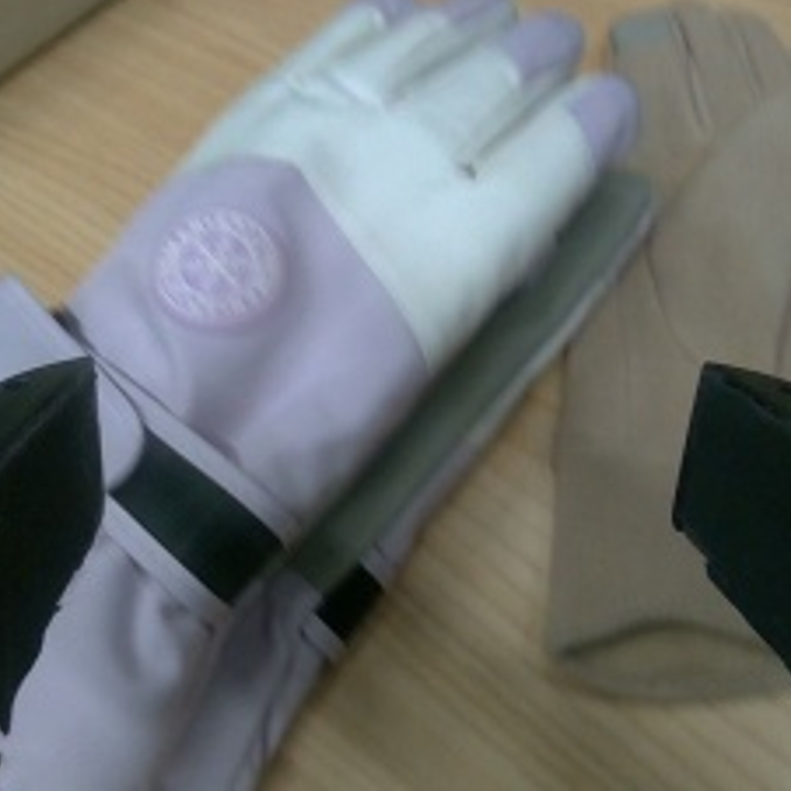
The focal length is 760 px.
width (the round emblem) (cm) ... 2.8
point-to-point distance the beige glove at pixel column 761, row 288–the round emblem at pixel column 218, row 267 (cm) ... 15.7
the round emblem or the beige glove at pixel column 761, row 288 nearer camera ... round emblem
